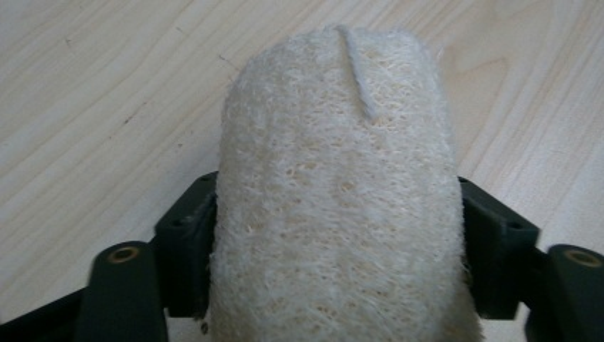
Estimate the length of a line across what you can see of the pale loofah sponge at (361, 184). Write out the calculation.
Actual span ≈ 4.8 cm
Edge pixels: (218, 184), (457, 185)
Apparent span = √((457 - 218)² + (185 - 184)²) = 239 px
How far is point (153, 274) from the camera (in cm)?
5.8
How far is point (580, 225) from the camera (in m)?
0.12
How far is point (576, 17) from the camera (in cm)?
14.0
